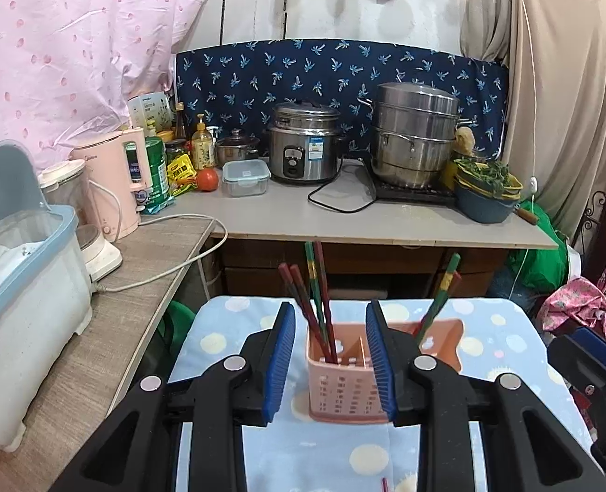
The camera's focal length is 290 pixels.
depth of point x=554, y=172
93.6 cm
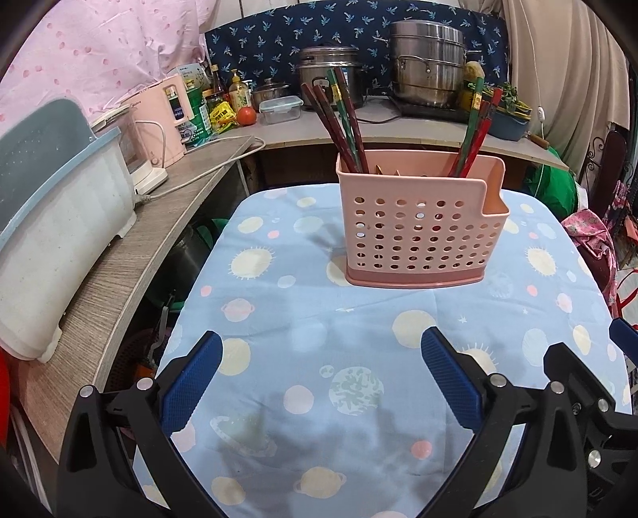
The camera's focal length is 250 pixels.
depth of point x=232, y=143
57.1 cm
